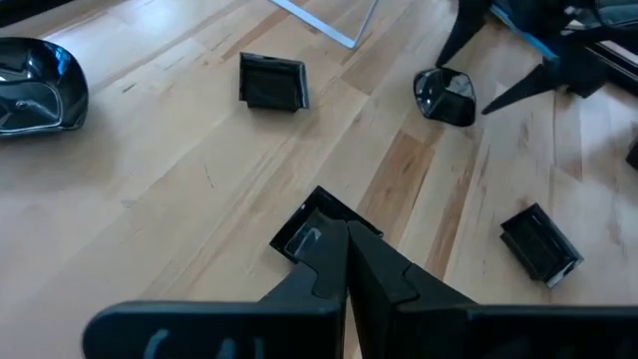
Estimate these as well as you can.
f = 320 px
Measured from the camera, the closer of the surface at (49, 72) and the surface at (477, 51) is the surface at (49, 72).
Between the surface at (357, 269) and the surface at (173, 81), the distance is 0.264 m.
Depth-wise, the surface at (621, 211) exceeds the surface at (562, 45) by 0.057 m.
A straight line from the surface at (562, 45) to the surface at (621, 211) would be 0.209 m long.
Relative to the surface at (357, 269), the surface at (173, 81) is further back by 0.195 m.
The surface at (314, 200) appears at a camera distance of 0.247 m.
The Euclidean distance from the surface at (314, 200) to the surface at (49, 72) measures 0.210 m.
